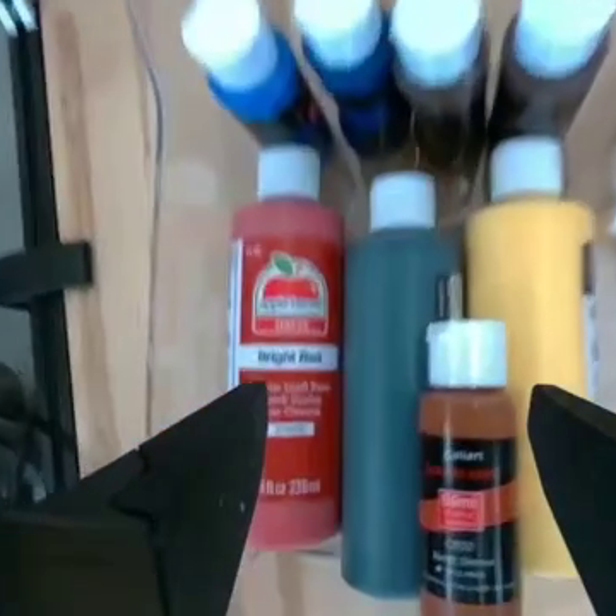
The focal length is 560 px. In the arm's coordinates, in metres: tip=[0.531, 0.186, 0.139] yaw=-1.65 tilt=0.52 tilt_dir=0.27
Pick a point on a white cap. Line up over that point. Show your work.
White cap: at (467, 341)
Spot straight below the gripper: (424, 397)
Error right in the image ≈ 0.015 m
Error up in the image ≈ 0.018 m
Image right, in the arm's axes = (cos(yaw), sin(yaw)) = (cos(-1.65), sin(-1.65)) = (-0.079, -0.997)
Image up, in the arm's axes = (-sin(yaw), cos(yaw)) = (0.997, -0.079)
Move = error right × image right + error up × image up = 0.015 × (-0.079, -0.997) + 0.018 × (0.997, -0.079) = (0.017, -0.016) m
Goal = tip + move = (0.531, 0.186) + (0.017, -0.016) = (0.548, 0.170) m
Distance to move = √(0.017² + (-0.016)²) = 0.023 m
Lined up to begin with (within 0.02 m)? 0.023 ≥ 0.02, so no
